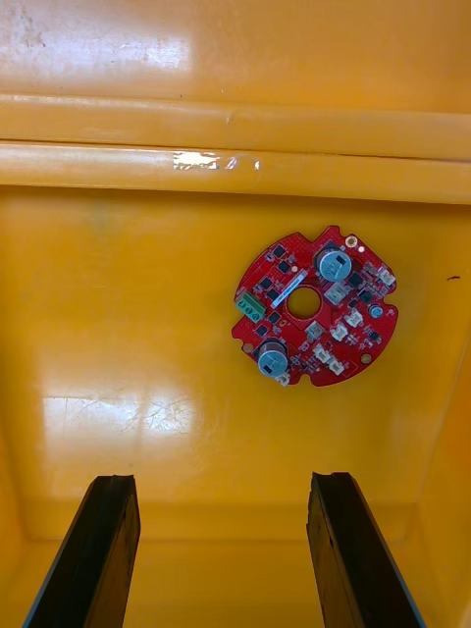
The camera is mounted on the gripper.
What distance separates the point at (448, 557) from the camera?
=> Depth: 257 mm.
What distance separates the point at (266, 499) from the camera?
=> Depth: 285 mm.
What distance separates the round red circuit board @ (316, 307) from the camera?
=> Depth: 226 mm.
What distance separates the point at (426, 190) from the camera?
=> Depth: 143 mm.
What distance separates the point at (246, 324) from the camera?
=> Depth: 225 mm.
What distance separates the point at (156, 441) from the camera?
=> Depth: 262 mm.
